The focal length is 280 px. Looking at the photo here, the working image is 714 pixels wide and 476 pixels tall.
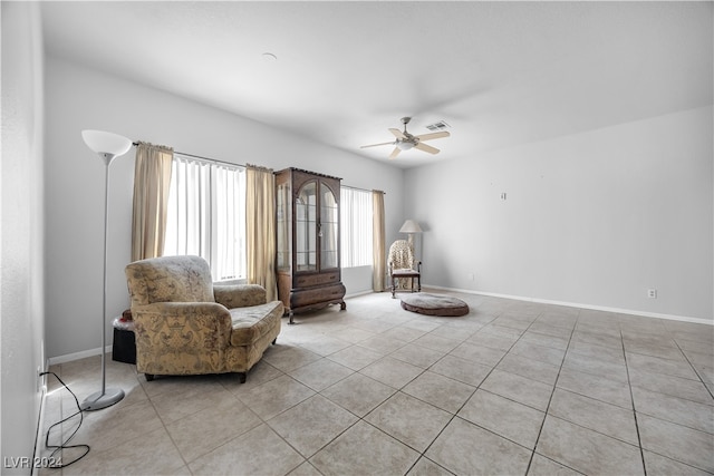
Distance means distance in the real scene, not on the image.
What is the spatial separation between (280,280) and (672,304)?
213 inches

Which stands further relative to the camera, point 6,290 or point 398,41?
point 398,41

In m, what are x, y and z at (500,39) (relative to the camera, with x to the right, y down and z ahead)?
(1.20, -1.66, 2.30)

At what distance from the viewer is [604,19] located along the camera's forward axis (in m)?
2.10

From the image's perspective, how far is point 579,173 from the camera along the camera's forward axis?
441 cm

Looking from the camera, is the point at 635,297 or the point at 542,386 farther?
the point at 635,297

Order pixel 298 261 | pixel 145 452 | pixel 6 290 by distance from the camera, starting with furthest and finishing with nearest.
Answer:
pixel 298 261, pixel 145 452, pixel 6 290

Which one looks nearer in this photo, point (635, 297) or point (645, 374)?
point (645, 374)

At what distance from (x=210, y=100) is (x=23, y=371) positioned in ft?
10.1

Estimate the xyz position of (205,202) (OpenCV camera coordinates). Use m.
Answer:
(-1.88, -0.44, 3.43)

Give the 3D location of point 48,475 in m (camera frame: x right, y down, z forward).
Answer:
(-1.48, 1.14, 1.32)

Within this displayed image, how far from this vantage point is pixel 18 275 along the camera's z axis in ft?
3.70

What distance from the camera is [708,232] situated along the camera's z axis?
11.6 ft

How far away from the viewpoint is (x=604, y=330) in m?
3.33

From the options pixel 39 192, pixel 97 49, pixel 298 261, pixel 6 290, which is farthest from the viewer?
pixel 298 261

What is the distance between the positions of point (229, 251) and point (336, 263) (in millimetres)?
1549

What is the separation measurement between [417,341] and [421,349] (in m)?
0.21

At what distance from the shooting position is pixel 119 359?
249 cm

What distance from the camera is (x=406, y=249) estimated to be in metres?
5.73

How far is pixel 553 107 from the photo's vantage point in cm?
352

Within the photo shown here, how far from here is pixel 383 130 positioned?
14.0 feet

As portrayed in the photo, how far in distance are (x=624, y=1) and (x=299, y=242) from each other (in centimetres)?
372

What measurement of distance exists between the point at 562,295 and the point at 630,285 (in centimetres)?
84
